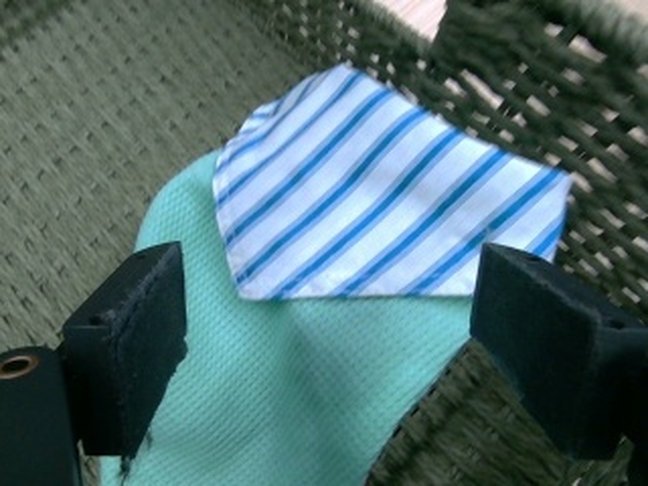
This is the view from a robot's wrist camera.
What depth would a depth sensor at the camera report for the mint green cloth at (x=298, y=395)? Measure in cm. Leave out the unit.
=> 14.9
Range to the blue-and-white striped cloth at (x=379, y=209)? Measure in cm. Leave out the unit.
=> 14.3
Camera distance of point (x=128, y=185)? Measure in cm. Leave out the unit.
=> 21.5
